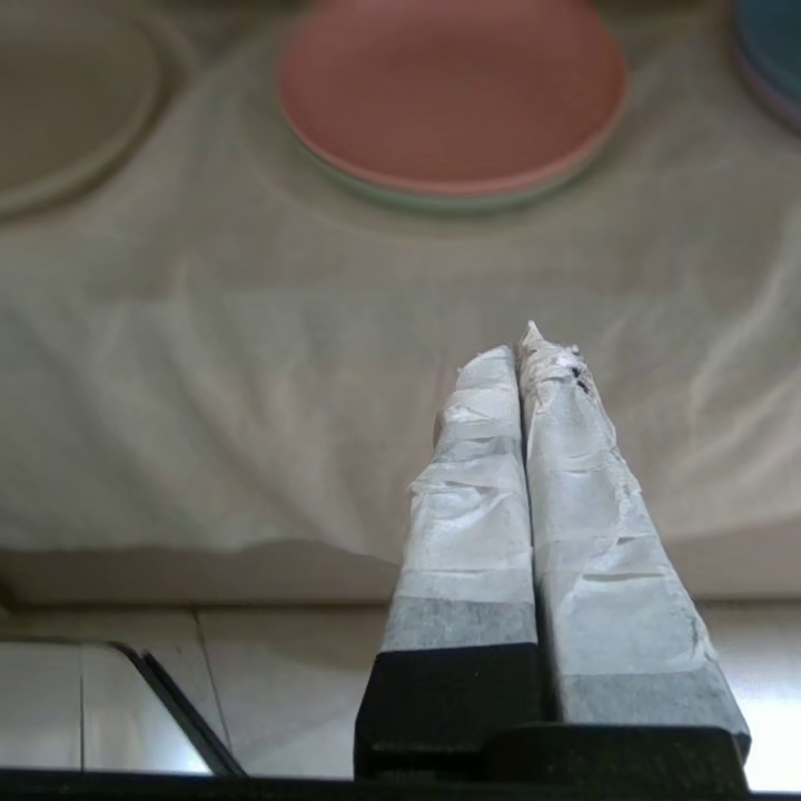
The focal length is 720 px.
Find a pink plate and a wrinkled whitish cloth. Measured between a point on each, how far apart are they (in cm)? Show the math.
Pink plate: at (453, 96), depth ≈ 41.8 cm
Wrinkled whitish cloth: at (141, 368), depth ≈ 38.0 cm
Offset across the image ≈ 23.2 cm
Depth offset = 41.8 − 38.0 = 3.8 cm
Total distance = √(offset across the image² + depth offset²) = √(23.2² + 3.8²) = 23.5 cm
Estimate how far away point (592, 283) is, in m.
0.368
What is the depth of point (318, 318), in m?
0.372
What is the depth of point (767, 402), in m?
0.414
